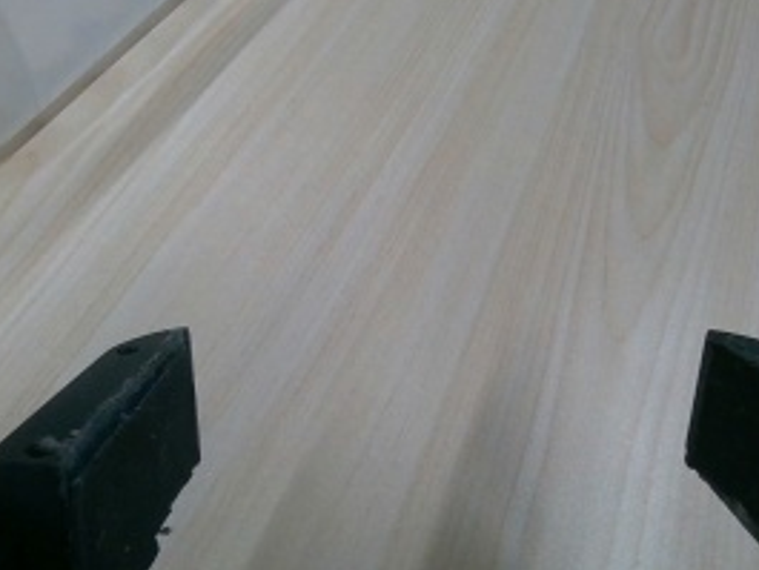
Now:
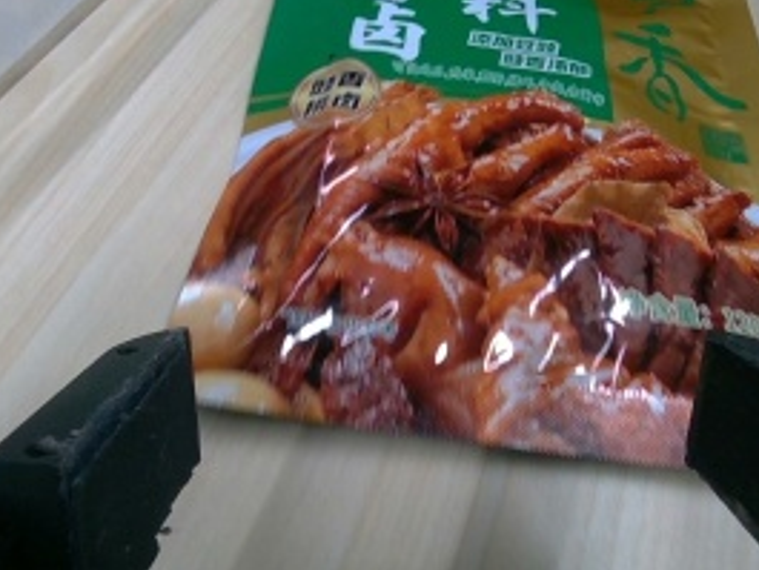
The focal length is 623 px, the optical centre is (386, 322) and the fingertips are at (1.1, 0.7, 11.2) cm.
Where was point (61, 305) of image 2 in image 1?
[137, 283]
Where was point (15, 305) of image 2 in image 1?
[93, 284]
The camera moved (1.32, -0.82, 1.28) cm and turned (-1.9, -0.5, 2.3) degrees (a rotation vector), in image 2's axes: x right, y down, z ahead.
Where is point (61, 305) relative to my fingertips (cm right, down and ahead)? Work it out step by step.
Same point in image 1: (137, 283)
Lens distortion: small
Corrected for the turn = (137, 283) rotated by (1.9, 0.5, -2.3) degrees = (141, 272)
Disparity in x = 141 - 61 = 80 px
Pixels from centre = 141 - 386 = -245 px
Depth = (focal length * move right - pixels from centre * move ahead) / disparity = (623 * 1.32 - (-245) * 1.28) / 80 = (822.36 - (-313.6)) / 80 = 1135.96 / 80 = 14.2 cm
Right of the camera = (x - centre x) * depth / focal length = (61 - 386) * 14.2 / 623 = -7.4 cm
Down from the camera = (y - centre y) * depth / focal length = (305 - 322) * 14.2 / 623 = -0.4 cm
From the fingertips = (right, down, depth) - fingertips = (-7.4, -0.4, 14.2) - (1.1, 0.7, 11.2) = (-8.5, -1.1, 3.0) cm
Is that point where the fingertips would close? no
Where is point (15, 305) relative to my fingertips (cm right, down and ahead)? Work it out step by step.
Same point in image 1: (93, 284)
Lens distortion: small
Corrected for the turn = (93, 284) rotated by (1.9, 0.5, -2.3) degrees = (97, 275)
Disparity in x = 97 - 15 = 82 px
Pixels from centre = 97 - 386 = -289 px
Depth = (focal length * move right - pixels from centre * move ahead) / disparity = (623 * 1.32 - (-289) * 1.28) / 82 = (822.36 - (-369.92)) / 82 = 1192.28 / 82 = 14.5 cm
Right of the camera = (x - centre x) * depth / focal length = (15 - 386) * 14.5 / 623 = -8.6 cm
Down from the camera = (y - centre y) * depth / focal length = (305 - 322) * 14.5 / 623 = -0.4 cm
From the fingertips = (right, down, depth) - fingertips = (-8.6, -0.4, 14.5) - (1.1, 0.7, 11.2) = (-9.7, -1.1, 3.3) cm
Is that point where the fingertips would close? no
